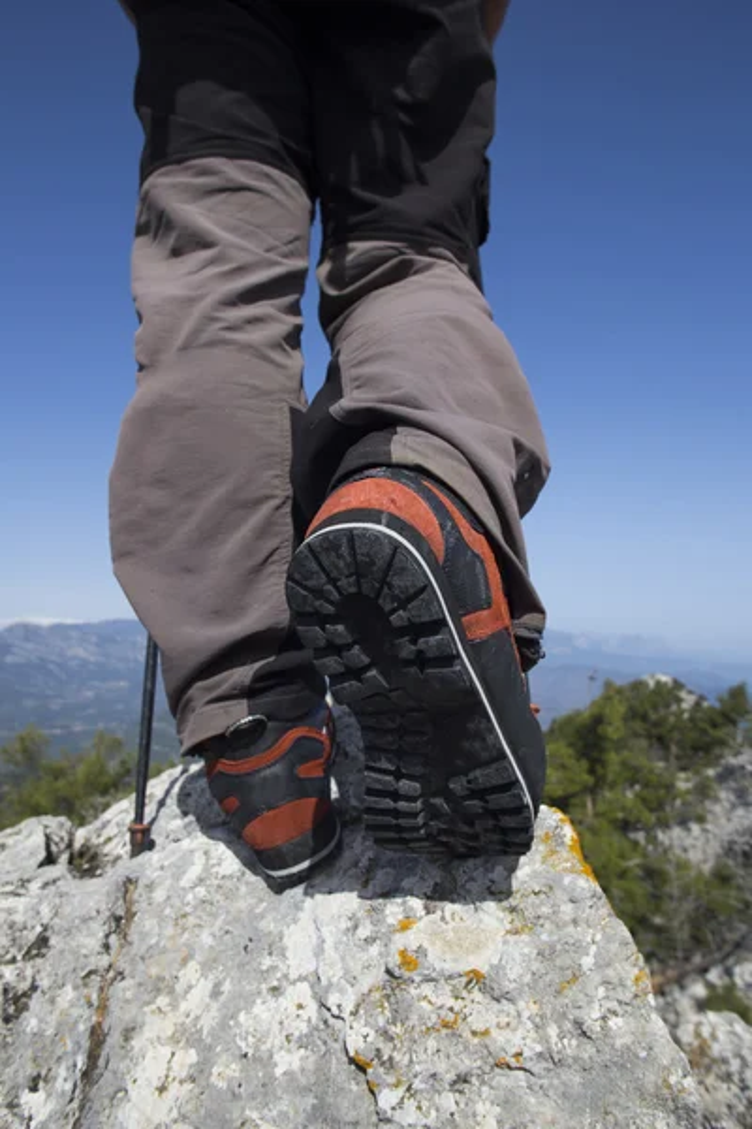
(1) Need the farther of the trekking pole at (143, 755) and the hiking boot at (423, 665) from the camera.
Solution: The trekking pole.
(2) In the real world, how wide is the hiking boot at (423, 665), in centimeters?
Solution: ~10.4 cm.
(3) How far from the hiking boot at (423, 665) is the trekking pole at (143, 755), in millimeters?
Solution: ~380 mm.
